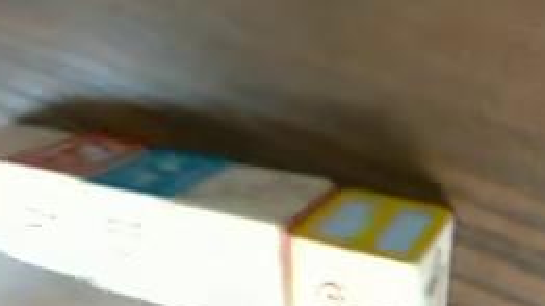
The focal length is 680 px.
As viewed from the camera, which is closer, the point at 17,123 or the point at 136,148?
the point at 136,148

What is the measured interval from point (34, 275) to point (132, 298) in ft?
0.151

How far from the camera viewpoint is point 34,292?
25.1 centimetres

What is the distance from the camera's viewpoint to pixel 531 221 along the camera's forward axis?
0.494 ft

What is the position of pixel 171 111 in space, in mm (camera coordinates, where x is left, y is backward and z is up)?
(28, -193, 12)

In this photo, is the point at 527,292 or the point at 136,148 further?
the point at 136,148

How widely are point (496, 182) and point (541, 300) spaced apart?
3.1 centimetres

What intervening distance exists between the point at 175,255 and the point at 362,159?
2.05 inches

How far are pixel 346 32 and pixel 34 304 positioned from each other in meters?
0.165

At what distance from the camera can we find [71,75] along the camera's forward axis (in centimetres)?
20.9

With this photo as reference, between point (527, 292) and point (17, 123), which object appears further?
point (17, 123)

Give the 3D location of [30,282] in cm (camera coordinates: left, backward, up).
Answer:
(8.8, -25.0, -4.7)

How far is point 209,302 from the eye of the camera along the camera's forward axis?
16.8 cm

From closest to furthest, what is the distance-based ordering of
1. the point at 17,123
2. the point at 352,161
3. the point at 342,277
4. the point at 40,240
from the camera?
the point at 342,277, the point at 352,161, the point at 40,240, the point at 17,123

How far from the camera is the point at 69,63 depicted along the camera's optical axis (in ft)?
0.682

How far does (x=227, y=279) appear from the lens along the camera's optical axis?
0.163m

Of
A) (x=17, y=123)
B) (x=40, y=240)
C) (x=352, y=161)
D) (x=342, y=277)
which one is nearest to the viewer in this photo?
(x=342, y=277)

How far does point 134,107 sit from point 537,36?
11.4 centimetres

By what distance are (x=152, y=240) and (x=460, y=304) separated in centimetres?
7.8

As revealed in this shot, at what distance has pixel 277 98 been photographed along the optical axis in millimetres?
175

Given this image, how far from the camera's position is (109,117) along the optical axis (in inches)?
8.11

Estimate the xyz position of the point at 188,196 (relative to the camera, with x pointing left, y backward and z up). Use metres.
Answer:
(0.020, -0.166, -0.011)

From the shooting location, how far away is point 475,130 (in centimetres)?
15.1
